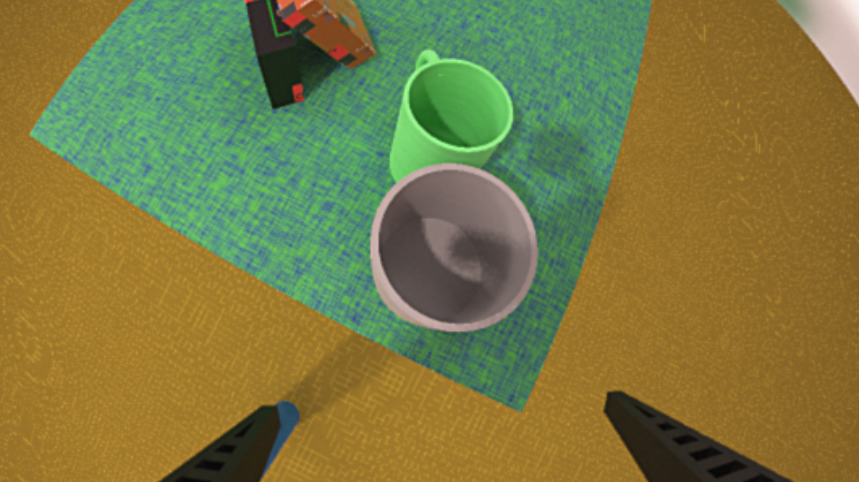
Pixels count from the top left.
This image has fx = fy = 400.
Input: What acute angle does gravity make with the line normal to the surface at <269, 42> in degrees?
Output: 1°
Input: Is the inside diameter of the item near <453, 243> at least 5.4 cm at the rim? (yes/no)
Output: Yes
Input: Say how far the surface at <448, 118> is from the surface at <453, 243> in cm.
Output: 11.4 cm
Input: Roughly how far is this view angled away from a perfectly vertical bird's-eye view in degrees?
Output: 17°
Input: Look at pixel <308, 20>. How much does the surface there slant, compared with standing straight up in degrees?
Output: 0°
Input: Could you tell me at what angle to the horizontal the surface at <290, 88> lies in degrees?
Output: 90°
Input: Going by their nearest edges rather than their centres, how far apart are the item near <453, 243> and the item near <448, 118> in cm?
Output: 0.6 cm
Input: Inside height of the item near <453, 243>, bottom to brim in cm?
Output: 9.3 cm
